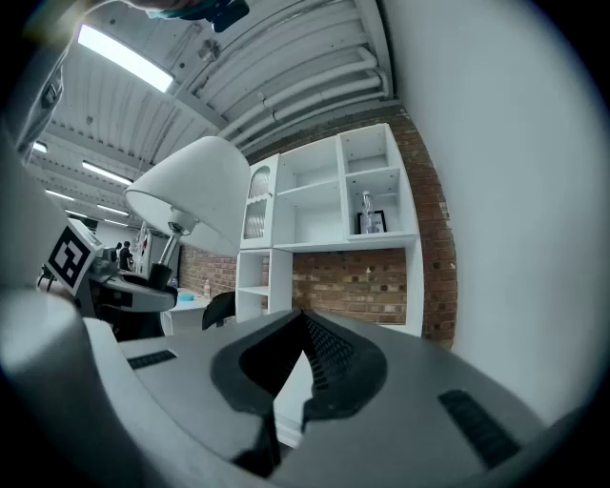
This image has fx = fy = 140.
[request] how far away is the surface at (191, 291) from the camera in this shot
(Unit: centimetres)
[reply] 169.6
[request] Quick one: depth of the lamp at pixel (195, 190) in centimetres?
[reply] 14.7
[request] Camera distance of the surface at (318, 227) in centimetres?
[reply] 93.6
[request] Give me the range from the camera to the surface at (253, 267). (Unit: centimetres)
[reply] 96.2
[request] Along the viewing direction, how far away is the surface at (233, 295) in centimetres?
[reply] 86.5
